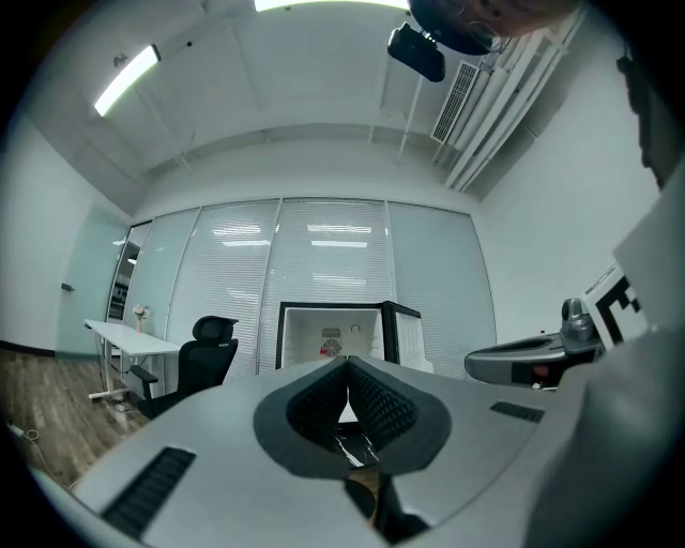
### Find the fridge and give the pixel.
305,333

### how far is it pixel 292,298 to pixel 248,173
My estimate is 160.1 centimeters.

### What distance separates pixel 287,279 from the camera?
126.9 centimeters, roughly.

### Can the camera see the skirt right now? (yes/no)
no

